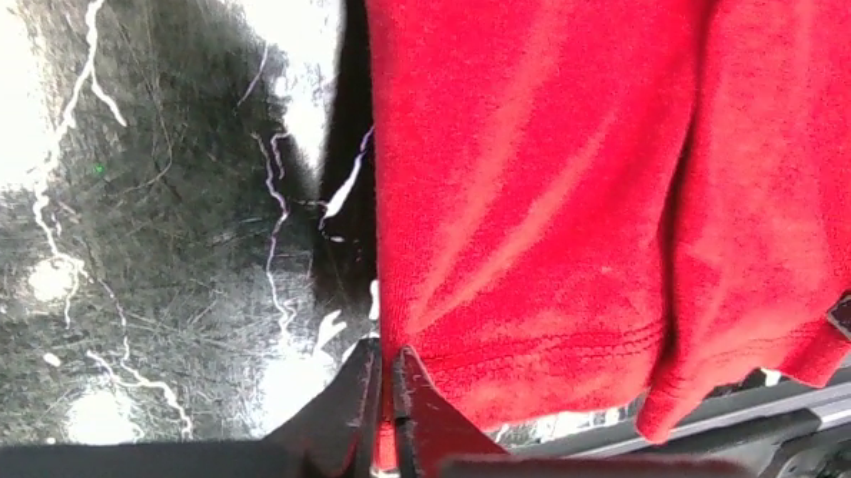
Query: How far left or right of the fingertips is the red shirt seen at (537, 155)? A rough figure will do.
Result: 43mm to the right.
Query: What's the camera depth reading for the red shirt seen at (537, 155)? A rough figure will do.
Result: That's 163mm.
